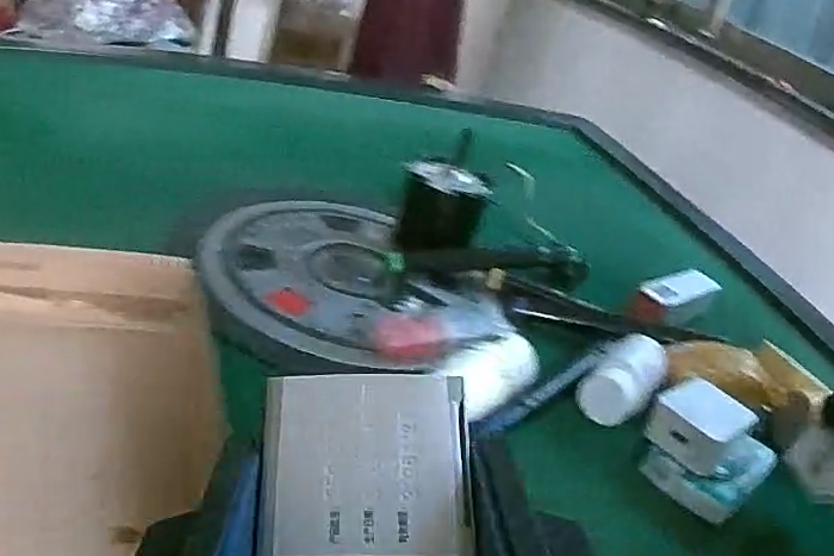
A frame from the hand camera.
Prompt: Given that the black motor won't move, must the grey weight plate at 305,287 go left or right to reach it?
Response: right

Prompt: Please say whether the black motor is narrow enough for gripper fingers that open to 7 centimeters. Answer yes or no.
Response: yes

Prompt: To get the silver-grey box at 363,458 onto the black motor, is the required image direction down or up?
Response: up

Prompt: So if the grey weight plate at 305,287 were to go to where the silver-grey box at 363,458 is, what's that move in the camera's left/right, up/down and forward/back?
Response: 3.1 centimeters right; 2.3 centimeters down; 31.9 centimeters back

